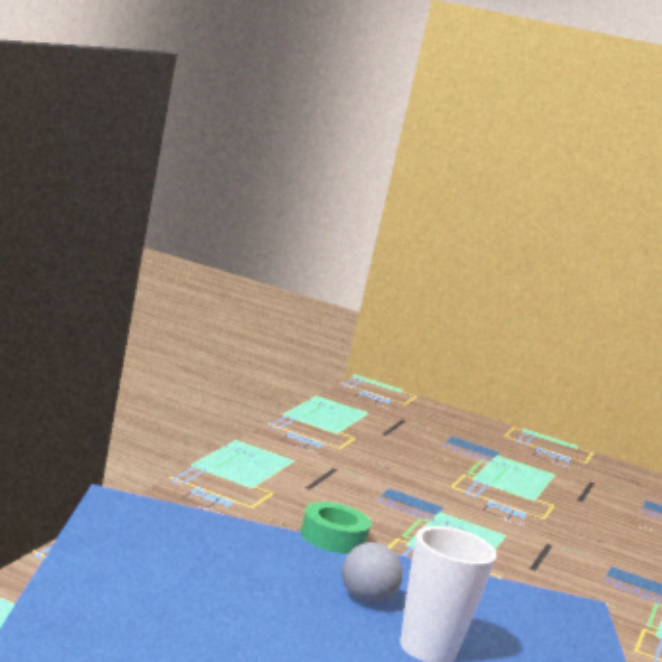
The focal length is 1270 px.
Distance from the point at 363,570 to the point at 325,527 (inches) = 3.7
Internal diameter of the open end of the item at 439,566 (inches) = 1.8
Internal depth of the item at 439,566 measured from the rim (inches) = 2.9
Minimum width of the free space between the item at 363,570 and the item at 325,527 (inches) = 2.0
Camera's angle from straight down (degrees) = 76
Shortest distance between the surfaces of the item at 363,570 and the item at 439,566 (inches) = 1.0
